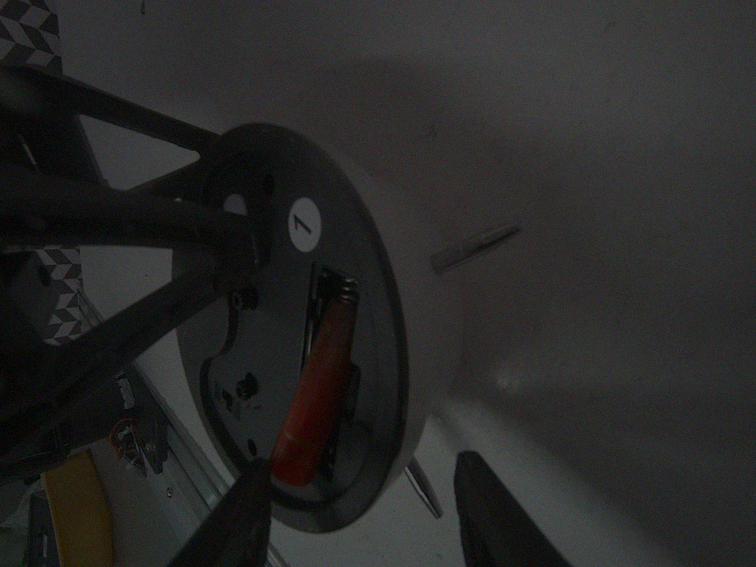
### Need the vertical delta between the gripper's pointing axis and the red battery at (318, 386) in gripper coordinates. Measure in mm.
Target offset 25 millimetres up.

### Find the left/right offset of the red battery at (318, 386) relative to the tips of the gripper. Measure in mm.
Probably 7 millimetres left.

